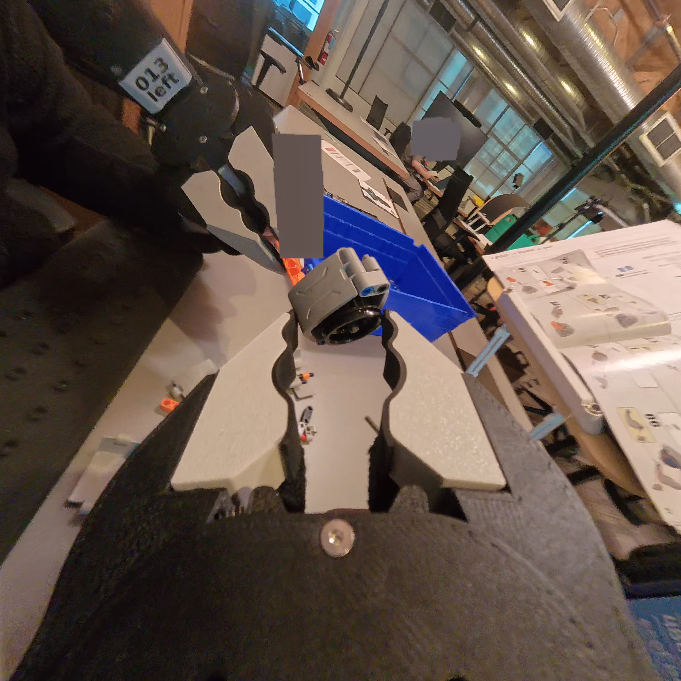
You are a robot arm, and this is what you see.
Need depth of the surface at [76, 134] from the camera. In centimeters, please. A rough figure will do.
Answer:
approximately 27 centimeters
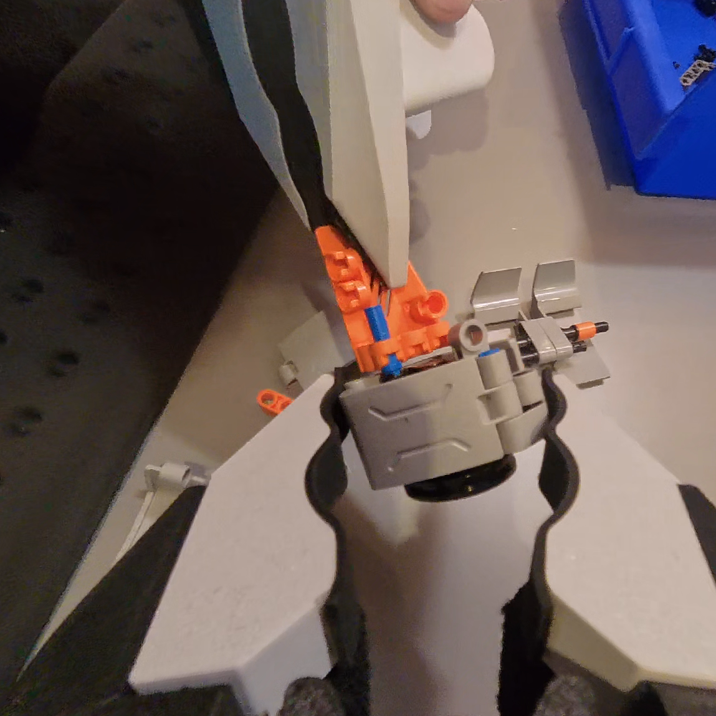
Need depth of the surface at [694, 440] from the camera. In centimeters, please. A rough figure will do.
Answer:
approximately 20 centimeters
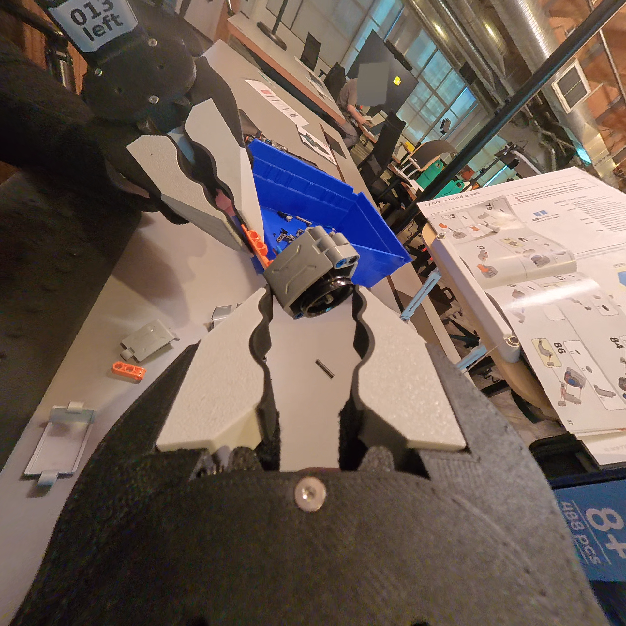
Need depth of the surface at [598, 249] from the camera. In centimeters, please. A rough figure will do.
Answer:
approximately 35 centimeters
